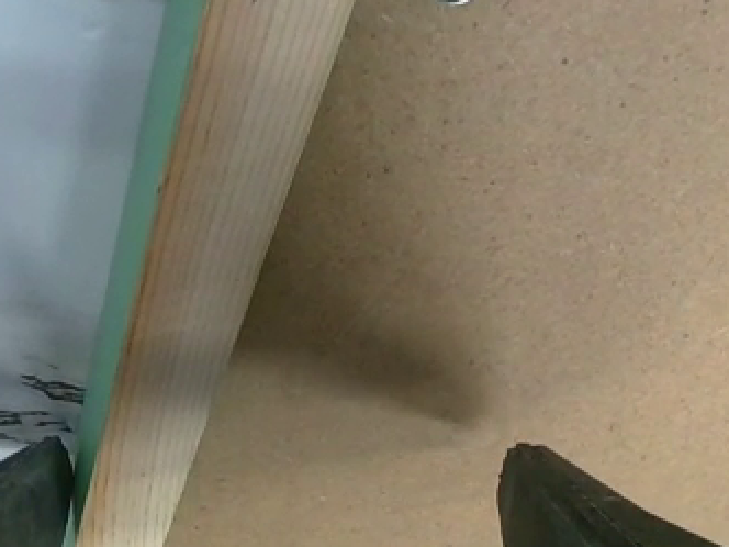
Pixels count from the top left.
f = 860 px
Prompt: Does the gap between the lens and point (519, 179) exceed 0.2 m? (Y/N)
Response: N.

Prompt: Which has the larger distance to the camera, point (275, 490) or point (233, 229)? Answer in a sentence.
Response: Point (275, 490) is the more distant one.

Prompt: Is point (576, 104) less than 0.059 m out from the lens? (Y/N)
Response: N.

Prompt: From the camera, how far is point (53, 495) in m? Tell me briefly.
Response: About 0.133 m from the camera.

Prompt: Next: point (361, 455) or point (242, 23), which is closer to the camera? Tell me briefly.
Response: Should be point (242, 23).

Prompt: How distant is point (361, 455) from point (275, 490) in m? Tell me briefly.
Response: 0.018 m or so.

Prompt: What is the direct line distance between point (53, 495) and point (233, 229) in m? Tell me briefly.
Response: Close to 0.056 m.

